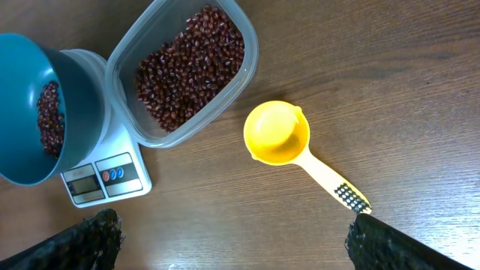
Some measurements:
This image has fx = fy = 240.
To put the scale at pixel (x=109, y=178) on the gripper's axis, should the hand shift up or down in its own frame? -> Down.
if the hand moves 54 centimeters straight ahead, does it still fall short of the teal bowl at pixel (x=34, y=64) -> No.
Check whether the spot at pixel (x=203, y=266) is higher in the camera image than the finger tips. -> No.
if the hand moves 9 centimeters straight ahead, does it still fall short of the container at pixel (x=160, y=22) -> Yes.
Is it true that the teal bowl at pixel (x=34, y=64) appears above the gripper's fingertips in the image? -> Yes.
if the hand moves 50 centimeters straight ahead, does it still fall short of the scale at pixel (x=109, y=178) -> No.
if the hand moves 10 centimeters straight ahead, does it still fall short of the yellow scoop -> Yes.
